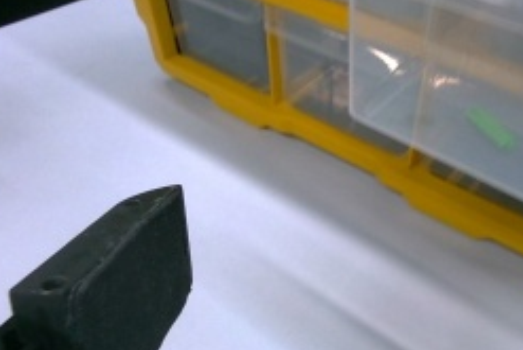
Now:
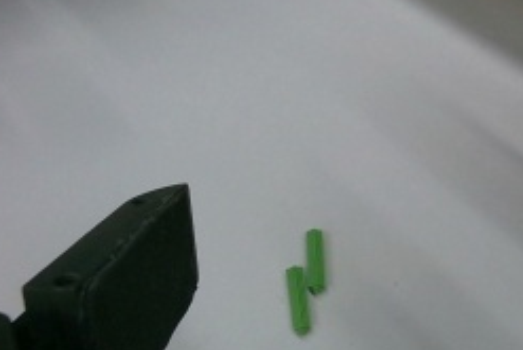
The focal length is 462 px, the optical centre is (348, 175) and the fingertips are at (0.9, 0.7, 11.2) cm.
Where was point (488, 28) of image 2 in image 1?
[278, 179]
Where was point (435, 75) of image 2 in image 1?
[236, 222]
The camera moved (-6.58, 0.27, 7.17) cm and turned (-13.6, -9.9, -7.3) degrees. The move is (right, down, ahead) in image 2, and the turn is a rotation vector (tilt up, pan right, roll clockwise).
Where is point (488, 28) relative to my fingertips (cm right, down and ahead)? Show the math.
Match in image 1: (278, 179)
Lens distortion: small
Without the rotation = (278, 179) rotated by (13.6, 9.9, 7.3) degrees = (365, 64)
Shift in x = 365 - 488 = -123 px
Pixels from centre = 365 - 348 = 17 px
Depth = (focal length × move right - pixels from centre × move ahead) / shift = (462 × (-6.58) - 17 × 7.17) / (-123) = (-3039.96 - 121.89) / (-123) = -3161.85 / (-123) = 25.7 cm
Right of the camera = (x - centre x) × depth / focal length = (488 - 348) × 25.7 / 462 = 7.8 cm
Down from the camera = (y - centre y) × depth / focal length = (28 - 175) × 25.7 / 462 = -8.2 cm
From the fingertips = (right, down, depth) - fingertips = (7.8, -8.2, 25.7) - (0.9, 0.7, 11.2) = (6.9, -8.9, 14.5) cm
Between the fingers? no
